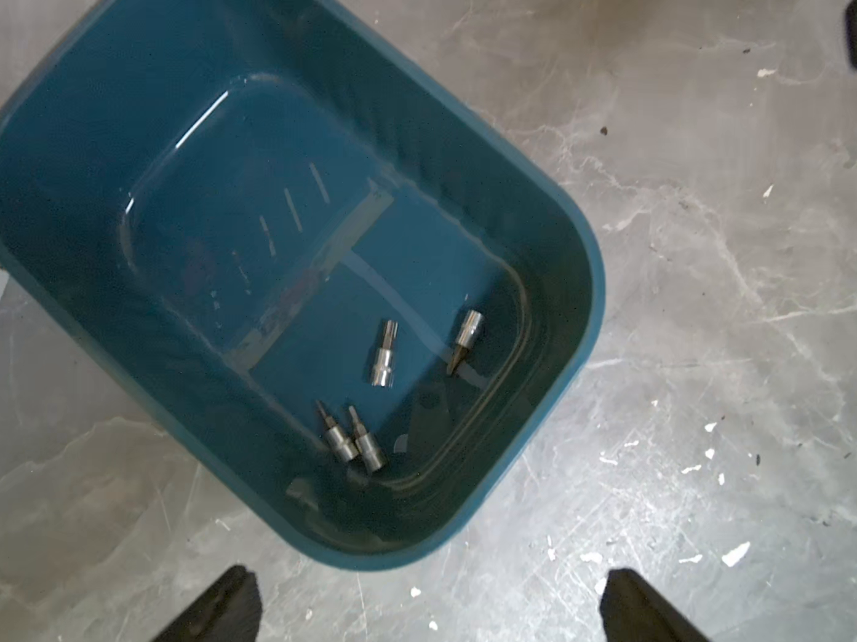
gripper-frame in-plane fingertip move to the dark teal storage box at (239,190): left by 104 mm; up by 62 mm
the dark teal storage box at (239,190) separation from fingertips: 219 mm
